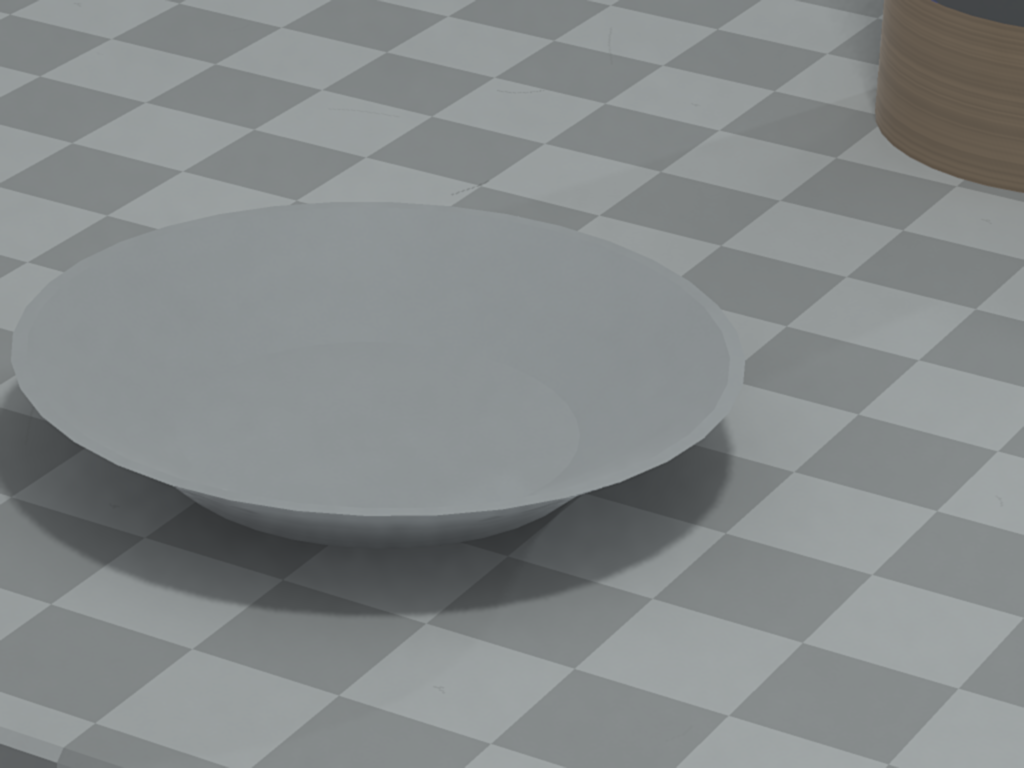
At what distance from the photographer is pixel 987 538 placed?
29.56 inches

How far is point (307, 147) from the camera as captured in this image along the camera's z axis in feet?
3.002

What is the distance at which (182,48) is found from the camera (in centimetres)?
97.0

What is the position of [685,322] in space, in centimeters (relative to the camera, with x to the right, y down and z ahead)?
(3.5, -1.2, 78.9)

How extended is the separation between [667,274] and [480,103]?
0.153 meters

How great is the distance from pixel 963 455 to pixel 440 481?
4.22 inches

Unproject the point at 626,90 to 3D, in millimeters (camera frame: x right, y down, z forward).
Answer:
(28, -71, 955)

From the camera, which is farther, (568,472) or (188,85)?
(188,85)

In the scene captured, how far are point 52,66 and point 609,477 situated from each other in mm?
285

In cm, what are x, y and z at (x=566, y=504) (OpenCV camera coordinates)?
(1.0, 2.3, 75.7)

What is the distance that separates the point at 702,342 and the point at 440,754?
0.455ft

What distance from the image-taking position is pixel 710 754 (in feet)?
2.216

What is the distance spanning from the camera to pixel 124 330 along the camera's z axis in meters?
0.789

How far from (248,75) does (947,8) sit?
0.568 feet

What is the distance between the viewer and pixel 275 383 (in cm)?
79.2

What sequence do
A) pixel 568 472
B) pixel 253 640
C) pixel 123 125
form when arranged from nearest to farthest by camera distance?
pixel 253 640
pixel 568 472
pixel 123 125

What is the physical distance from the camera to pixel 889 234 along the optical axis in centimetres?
88.1

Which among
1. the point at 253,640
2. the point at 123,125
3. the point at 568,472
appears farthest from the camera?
the point at 123,125

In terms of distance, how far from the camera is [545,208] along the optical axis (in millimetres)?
887

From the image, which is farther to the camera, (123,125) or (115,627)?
(123,125)

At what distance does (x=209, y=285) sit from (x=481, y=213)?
0.061 m

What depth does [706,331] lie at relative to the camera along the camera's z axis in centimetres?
78.2

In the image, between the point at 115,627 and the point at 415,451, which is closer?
the point at 115,627
